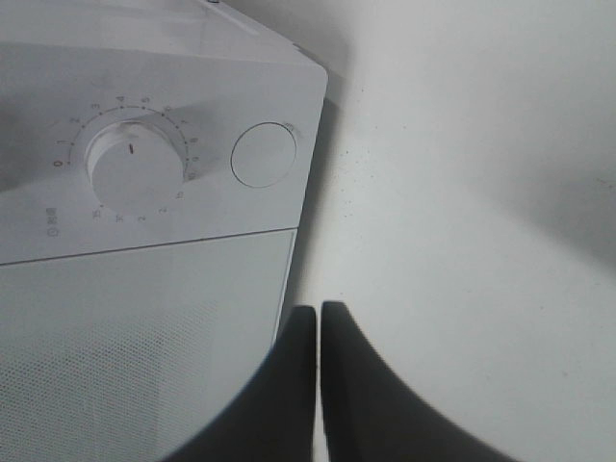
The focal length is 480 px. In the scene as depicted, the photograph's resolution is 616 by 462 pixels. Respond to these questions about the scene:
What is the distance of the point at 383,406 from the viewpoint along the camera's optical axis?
2.96 inches

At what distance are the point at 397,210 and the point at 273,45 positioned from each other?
0.365 feet

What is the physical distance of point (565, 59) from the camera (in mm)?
148

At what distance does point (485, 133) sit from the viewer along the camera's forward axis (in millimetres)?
175

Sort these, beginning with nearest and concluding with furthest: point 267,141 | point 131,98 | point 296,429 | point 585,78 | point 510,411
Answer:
1. point 296,429
2. point 585,78
3. point 510,411
4. point 131,98
5. point 267,141

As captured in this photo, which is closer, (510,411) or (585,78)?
(585,78)

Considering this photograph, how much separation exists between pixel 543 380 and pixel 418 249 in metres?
0.07

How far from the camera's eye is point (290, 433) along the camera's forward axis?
0.07 metres

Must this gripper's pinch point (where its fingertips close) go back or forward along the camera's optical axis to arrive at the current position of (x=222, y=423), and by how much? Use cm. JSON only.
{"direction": "back", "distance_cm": 5.2}

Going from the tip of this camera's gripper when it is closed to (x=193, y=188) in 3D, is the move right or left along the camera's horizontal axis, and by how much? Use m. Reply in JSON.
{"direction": "left", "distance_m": 0.054}

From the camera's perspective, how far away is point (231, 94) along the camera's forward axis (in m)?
0.21

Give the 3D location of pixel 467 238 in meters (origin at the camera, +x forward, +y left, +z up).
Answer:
(0.183, -0.060, -0.010)

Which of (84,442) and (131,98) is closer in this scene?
(131,98)

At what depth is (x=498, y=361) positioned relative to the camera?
17.2 centimetres

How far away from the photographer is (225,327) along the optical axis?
0.29m

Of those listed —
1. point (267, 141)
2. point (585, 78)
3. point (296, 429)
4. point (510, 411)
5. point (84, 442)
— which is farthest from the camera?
point (84, 442)

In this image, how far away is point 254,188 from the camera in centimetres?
24.1

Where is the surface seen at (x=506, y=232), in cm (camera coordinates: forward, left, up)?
(16.8, -6.9, -0.7)

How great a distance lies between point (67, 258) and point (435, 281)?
0.530 ft

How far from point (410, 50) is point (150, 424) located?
0.850 ft

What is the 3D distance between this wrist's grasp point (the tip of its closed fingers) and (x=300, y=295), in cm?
17.9

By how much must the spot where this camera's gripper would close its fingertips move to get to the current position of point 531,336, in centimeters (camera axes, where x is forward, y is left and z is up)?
(4.0, -7.3, -0.9)

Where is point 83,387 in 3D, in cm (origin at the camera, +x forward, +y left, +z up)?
(26.2, 12.1, -9.4)

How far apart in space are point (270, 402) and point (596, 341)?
0.368 ft

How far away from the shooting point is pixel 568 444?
15.0 cm

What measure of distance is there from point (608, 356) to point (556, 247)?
3.4cm

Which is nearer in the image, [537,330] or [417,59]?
[537,330]
